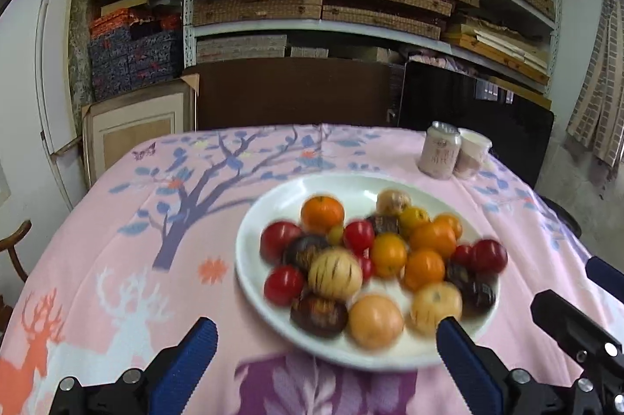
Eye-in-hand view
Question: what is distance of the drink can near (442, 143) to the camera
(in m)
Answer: Close to 0.396 m.

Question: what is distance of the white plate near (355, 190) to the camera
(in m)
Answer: Close to 0.335 m.

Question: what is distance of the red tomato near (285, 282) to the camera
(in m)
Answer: Close to 0.194 m.

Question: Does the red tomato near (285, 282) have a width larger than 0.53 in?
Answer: yes

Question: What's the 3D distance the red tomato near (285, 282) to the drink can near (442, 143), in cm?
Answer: Straight line: 36.3 cm.

